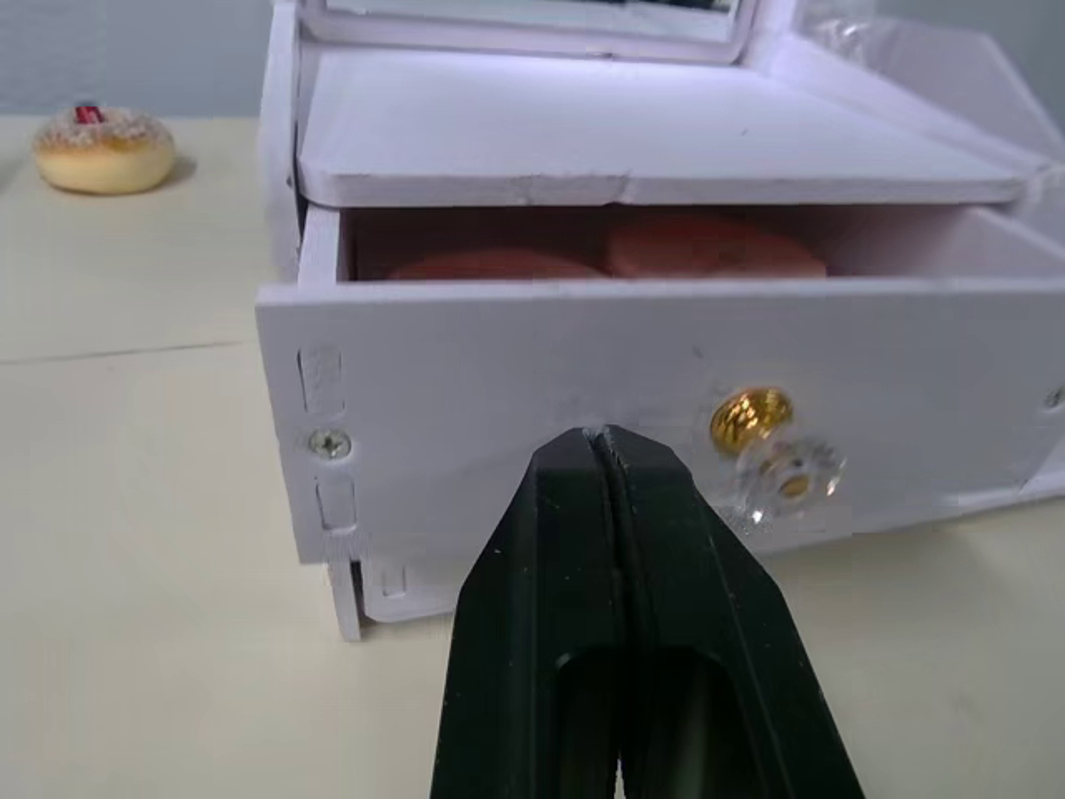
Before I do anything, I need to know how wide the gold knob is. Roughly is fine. 14 mm.
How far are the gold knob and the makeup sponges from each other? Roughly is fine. 65 mm.
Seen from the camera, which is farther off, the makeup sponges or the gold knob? The makeup sponges.
